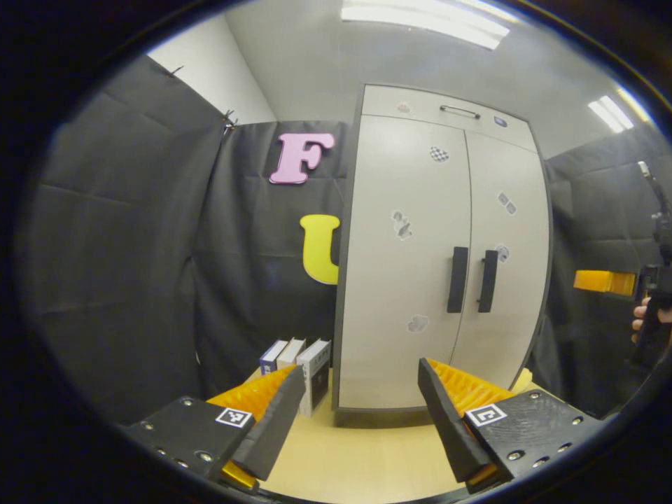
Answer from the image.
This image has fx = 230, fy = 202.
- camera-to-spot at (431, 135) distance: 0.186 metres.
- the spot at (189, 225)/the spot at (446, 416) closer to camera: The spot at (446, 416).
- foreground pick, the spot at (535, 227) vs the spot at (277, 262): The spot at (535, 227).
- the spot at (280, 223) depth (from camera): 0.428 metres.
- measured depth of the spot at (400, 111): 0.190 metres.
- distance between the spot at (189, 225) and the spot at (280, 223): 0.192 metres.
